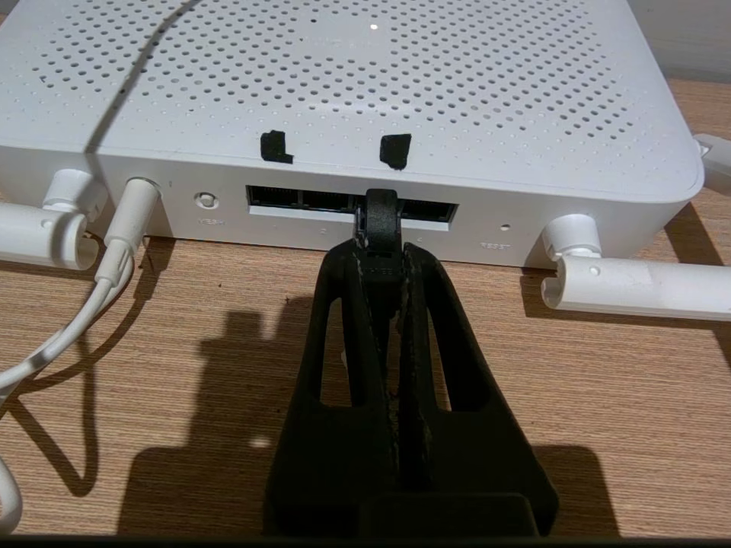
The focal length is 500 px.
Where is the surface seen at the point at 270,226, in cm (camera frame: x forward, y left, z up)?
(15.6, 3.1, 1.5)

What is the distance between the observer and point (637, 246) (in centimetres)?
15.9

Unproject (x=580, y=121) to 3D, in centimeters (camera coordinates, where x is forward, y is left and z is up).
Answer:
(15.4, -6.5, 4.6)

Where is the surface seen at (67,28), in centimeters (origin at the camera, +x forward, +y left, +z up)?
(15.3, 9.6, 7.9)

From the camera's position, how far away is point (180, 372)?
0.143 m

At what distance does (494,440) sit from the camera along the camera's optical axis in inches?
3.04

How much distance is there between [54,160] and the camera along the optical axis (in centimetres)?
13.3

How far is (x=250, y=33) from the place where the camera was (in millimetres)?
158

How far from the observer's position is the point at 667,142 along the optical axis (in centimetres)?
15.3

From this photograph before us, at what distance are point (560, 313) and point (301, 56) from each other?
0.390 ft

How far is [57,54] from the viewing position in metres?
0.147

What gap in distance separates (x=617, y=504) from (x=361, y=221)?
0.344ft

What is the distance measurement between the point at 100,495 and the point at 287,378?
0.188ft

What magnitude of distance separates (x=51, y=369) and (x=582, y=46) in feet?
0.659

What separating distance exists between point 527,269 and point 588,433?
0.058m

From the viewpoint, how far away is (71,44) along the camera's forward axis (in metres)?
0.149

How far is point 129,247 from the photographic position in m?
0.130

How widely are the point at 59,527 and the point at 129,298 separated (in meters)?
0.067
